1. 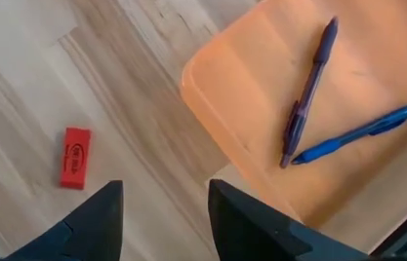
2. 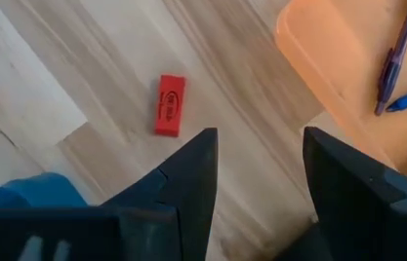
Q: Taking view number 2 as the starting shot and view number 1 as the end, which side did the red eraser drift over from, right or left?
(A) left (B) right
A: (B)
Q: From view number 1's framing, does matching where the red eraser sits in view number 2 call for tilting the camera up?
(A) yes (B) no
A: (B)
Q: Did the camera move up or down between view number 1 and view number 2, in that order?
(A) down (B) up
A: (A)
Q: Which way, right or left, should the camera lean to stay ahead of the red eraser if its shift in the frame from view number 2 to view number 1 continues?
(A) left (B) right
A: (A)
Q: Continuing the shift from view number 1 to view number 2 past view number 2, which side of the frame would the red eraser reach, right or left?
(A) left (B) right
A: (B)
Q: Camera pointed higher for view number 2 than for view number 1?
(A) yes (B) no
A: (B)
